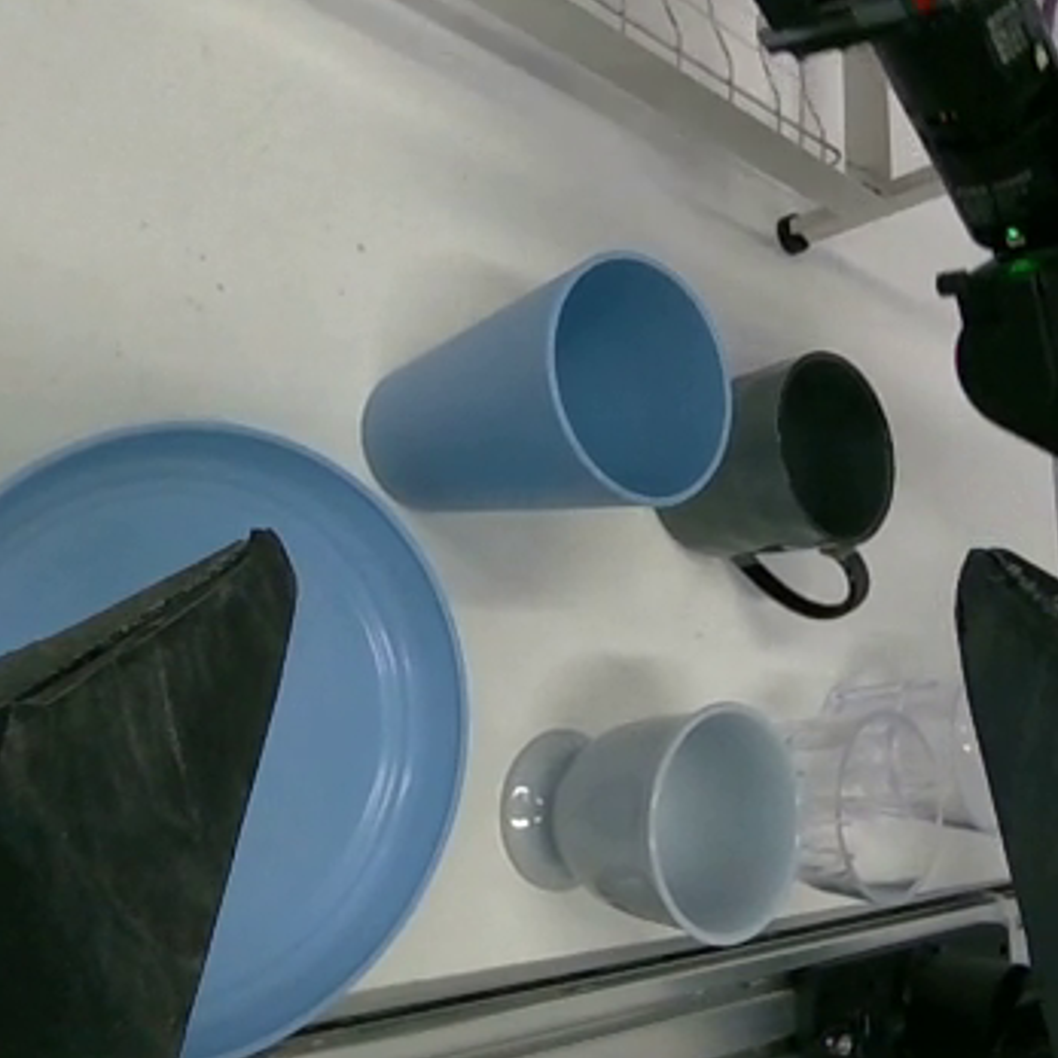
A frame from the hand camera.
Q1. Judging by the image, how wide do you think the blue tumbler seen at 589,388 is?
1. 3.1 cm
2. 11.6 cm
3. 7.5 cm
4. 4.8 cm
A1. 3.

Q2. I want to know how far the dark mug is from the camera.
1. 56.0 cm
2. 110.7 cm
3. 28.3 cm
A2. 1.

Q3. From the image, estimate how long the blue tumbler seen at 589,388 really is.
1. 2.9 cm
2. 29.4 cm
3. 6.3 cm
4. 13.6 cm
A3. 4.

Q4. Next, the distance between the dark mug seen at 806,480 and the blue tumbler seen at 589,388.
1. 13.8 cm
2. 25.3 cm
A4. 1.

